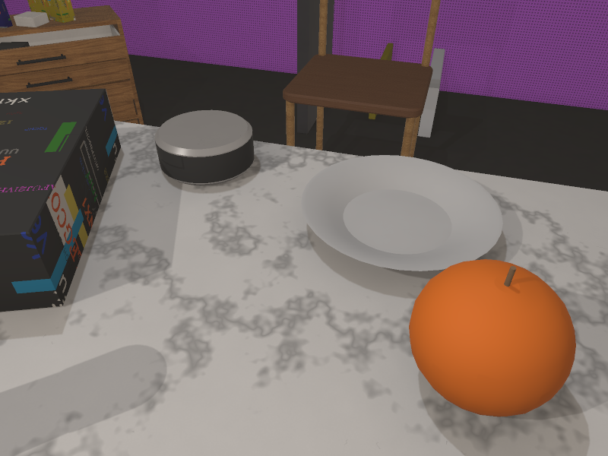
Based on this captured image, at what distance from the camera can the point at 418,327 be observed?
0.222m

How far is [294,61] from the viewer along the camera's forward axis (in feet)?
9.287

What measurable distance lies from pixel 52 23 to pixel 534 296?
2.093 m

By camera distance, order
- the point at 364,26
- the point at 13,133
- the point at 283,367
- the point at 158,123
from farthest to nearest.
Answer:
the point at 364,26
the point at 158,123
the point at 13,133
the point at 283,367

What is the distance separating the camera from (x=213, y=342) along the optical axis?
10.56 inches

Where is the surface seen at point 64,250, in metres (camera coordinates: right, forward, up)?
(-0.153, 0.298, -0.014)

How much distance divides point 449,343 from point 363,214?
169mm

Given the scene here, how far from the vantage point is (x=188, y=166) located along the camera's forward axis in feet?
1.257

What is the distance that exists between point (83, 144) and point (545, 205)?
0.366 metres

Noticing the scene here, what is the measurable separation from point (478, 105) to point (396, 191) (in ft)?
7.823

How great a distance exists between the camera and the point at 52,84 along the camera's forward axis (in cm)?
178.0

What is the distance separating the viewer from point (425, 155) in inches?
81.65

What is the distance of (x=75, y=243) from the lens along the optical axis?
0.316 m

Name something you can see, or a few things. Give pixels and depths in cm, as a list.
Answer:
- plate [401,213]: 36.3 cm

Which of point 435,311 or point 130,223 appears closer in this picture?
point 435,311

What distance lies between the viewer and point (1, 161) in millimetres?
311

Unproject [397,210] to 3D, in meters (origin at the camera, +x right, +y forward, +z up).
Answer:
(0.073, 0.366, 0.014)

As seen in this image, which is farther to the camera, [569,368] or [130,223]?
[130,223]
